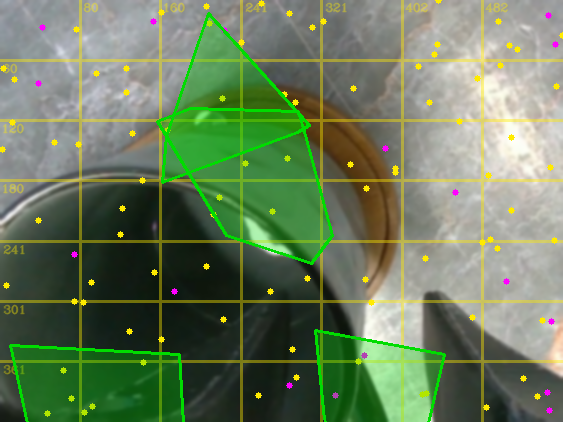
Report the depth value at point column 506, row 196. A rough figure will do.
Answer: about 21 centimetres
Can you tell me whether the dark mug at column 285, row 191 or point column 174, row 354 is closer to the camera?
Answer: the dark mug at column 285, row 191
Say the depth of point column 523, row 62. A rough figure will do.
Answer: about 19 centimetres
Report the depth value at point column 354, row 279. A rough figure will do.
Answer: about 14 centimetres
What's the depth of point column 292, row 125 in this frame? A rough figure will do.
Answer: about 19 centimetres
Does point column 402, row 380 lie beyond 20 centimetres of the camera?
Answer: yes
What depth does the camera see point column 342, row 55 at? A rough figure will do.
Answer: about 21 centimetres
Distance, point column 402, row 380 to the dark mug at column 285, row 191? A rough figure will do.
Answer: about 16 centimetres
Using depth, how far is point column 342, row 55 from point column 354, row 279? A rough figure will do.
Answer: about 10 centimetres
